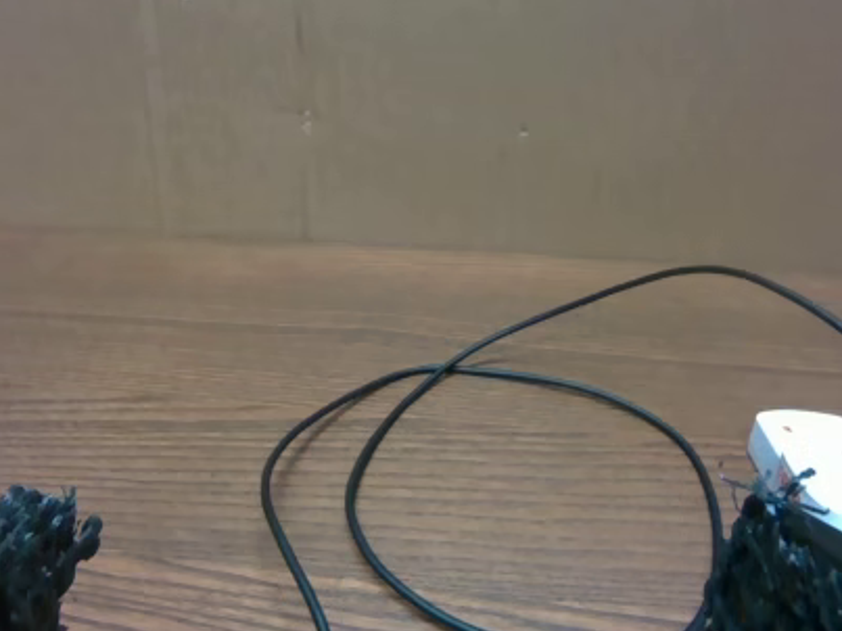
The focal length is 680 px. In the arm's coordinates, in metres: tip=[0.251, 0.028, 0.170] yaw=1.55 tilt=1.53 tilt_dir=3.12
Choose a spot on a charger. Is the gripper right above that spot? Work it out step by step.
Charger: pixel (446, 372)
Spot straight below the gripper: below the picture
Error right in the picture ≈ 0.027 m
Error up in the picture ≈ 0.310 m
Picture right, in the arm's axes = (cos(yaw), sin(yaw)) = (cos(1.55), sin(1.55)) = (0.021, 1.000)
Picture up, in the arm's axes = (-sin(yaw), cos(yaw)) = (-1.000, 0.021)
Move = error right * picture right + error up * picture up = 0.027 * (0.021, 1.000) + 0.310 * (-1.000, 0.021) = (-0.309, 0.034) m
Goal = tip + move = (0.251, 0.028) + (-0.309, 0.034) = (-0.058, 0.062) m
Length of the move = sqrt((-0.309)^2 + 0.034^2) = 0.311 m
Lined up (within 0.02 m)? 0.311 >= 0.02, so no
